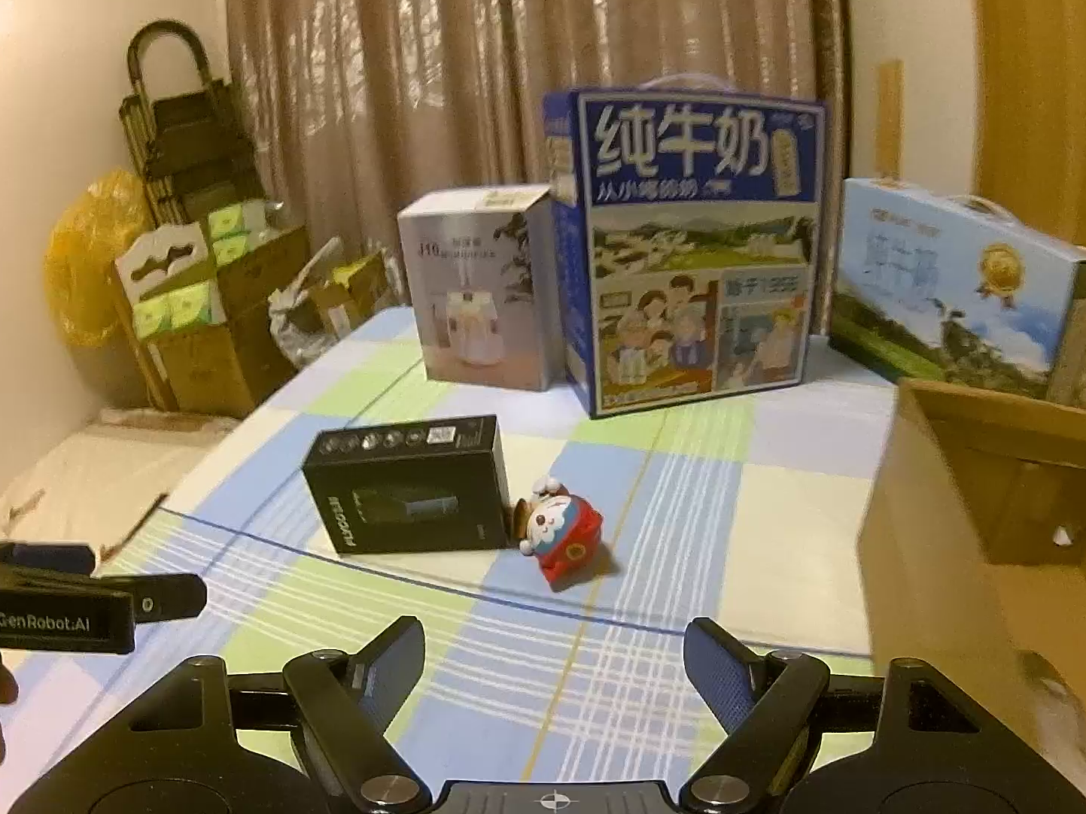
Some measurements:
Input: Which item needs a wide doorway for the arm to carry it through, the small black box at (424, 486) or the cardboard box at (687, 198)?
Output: the cardboard box
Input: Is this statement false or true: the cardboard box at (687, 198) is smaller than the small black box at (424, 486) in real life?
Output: false
